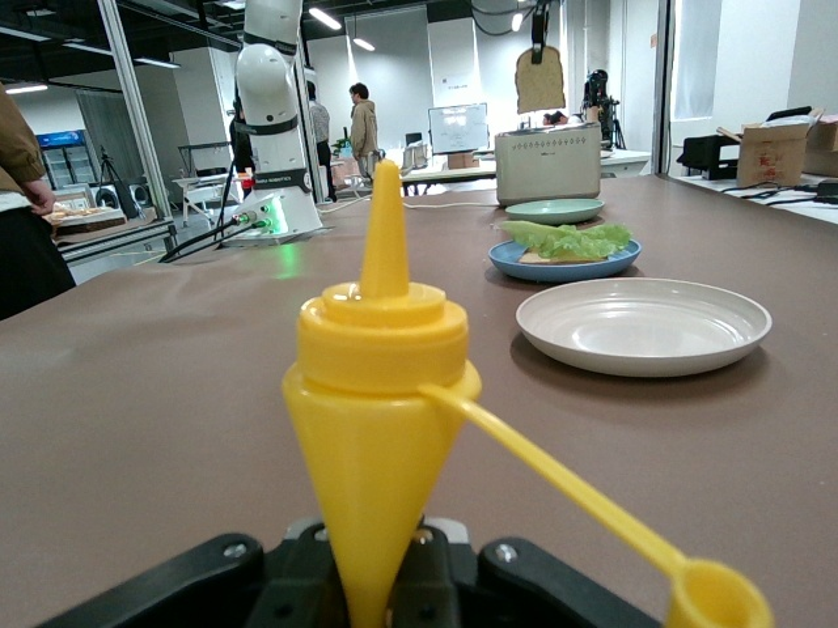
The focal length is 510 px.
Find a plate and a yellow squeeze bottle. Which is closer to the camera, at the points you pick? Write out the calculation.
Plate: pixel (633, 326), depth ≈ 45.4 cm
Yellow squeeze bottle: pixel (380, 336), depth ≈ 10.2 cm
Comparison: 10.2 < 45.4
Closer to the camera: yellow squeeze bottle
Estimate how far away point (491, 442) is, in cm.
31.3
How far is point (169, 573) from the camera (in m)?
0.103
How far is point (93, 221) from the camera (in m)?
1.891
